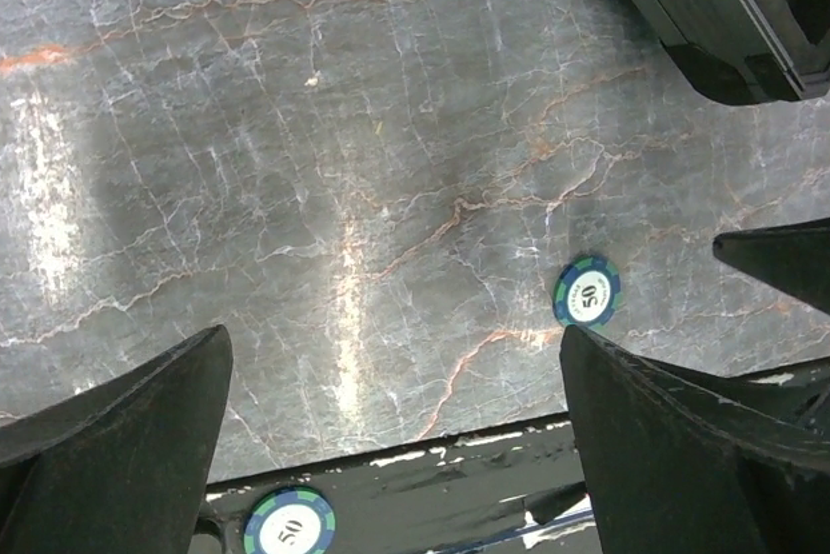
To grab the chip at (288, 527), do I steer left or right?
Relative to the gripper, the chip at (288, 527) is on the left.
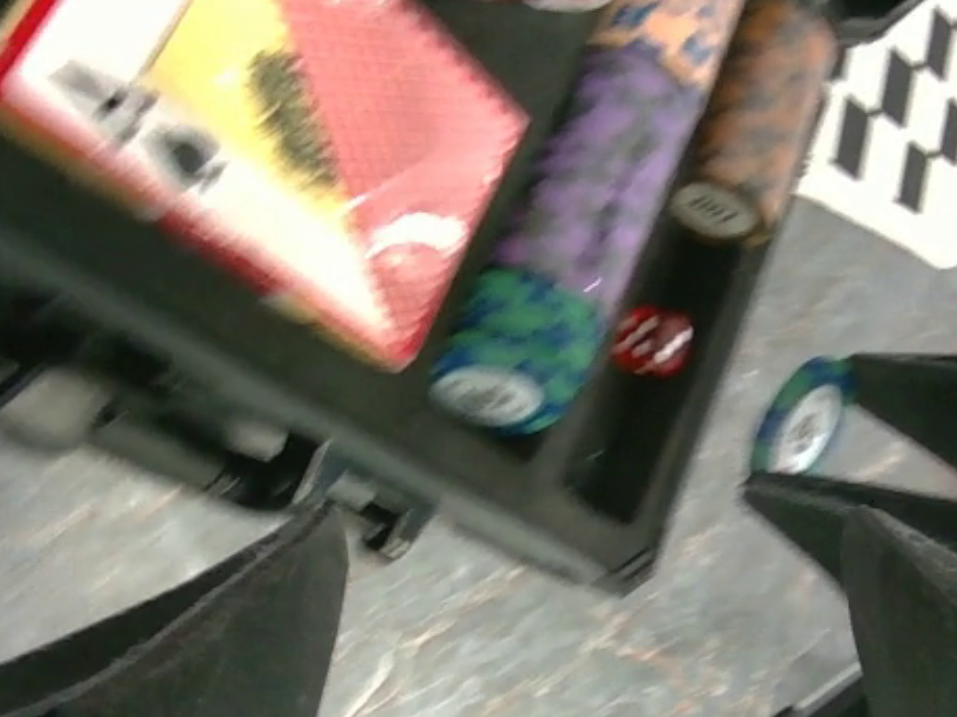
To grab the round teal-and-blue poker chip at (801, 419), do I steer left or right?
Relative to the gripper, the round teal-and-blue poker chip at (801, 419) is on the right.
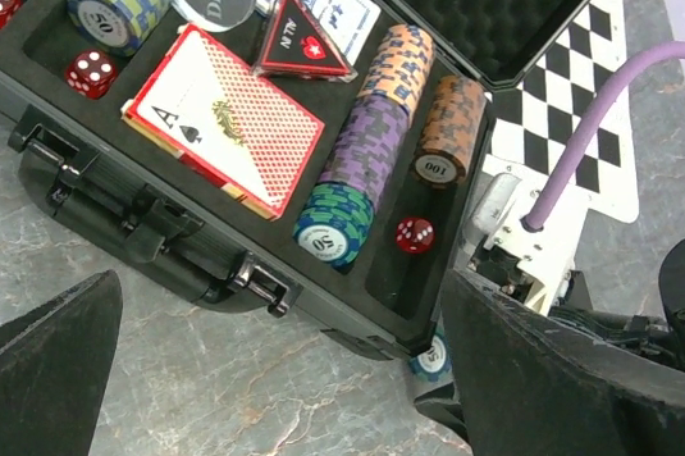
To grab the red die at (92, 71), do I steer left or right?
Relative to the gripper, the red die at (92, 71) is on the left.
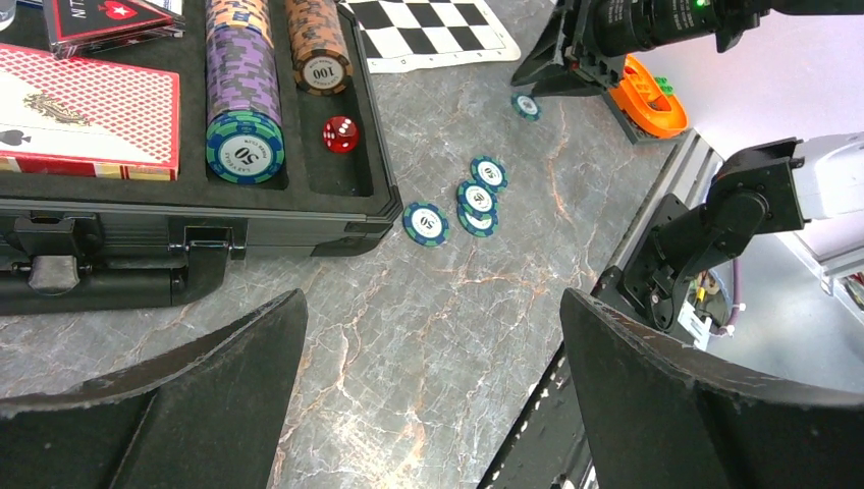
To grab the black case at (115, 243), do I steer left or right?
Relative to the gripper, the black case at (115, 243) is on the left.
